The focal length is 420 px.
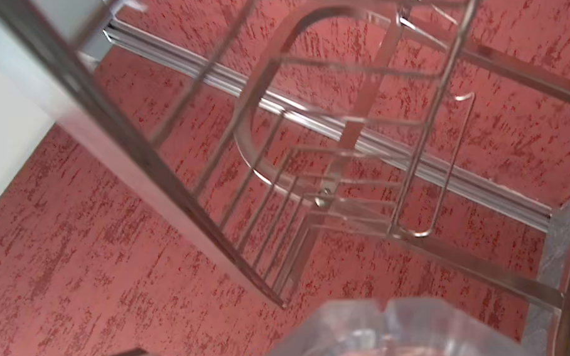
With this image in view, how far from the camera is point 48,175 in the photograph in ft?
2.94

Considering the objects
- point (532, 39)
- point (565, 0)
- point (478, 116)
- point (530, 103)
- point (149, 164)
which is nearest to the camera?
point (149, 164)

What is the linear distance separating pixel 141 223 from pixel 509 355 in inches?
32.15

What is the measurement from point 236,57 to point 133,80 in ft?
0.77

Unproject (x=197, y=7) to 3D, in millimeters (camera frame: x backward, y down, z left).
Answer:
(-766, -261, 132)

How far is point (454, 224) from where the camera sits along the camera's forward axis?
30.67 inches

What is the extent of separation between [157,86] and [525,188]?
2.467ft

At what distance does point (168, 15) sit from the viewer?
0.84 meters

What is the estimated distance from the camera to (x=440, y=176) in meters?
0.80

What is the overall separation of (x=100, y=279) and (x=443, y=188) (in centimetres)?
62.8

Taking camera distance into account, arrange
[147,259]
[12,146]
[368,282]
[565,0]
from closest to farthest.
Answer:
[565,0], [368,282], [147,259], [12,146]

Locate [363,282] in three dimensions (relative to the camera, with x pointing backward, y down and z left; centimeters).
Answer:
(-75.9, 17.9, -14.7)

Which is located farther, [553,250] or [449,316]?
[553,250]

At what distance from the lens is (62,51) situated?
0.06m

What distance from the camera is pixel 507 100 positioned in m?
0.56

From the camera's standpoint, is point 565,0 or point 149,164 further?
point 565,0

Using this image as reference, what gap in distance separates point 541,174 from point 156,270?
0.70 m

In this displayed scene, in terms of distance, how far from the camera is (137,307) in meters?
0.79

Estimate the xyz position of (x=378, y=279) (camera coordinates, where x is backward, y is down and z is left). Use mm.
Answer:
(-758, 175, -176)

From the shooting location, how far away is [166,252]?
2.688 ft

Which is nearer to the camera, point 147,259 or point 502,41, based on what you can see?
point 502,41

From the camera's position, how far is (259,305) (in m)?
0.77

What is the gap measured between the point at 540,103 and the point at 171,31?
2.239ft
